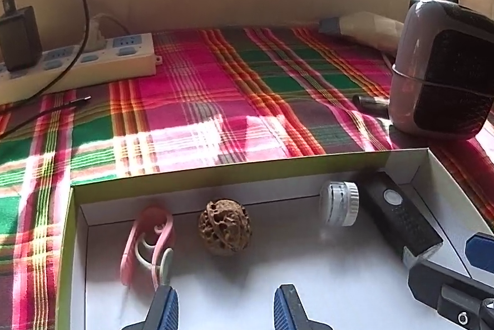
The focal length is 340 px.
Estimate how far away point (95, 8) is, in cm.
37.7
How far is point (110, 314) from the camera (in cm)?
16.2
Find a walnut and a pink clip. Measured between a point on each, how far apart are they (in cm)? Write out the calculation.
Walnut: at (223, 224), depth ≈ 17.6 cm
Pink clip: at (156, 222), depth ≈ 18.4 cm
Gap in the image plane ≈ 3.7 cm
Depth gap = 18.4 - 17.6 = 0.8 cm
Straight-line distance = √(gap in the image plane² + depth gap²) = √(3.7² + 0.8²) = 3.8 cm
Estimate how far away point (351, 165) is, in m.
0.21
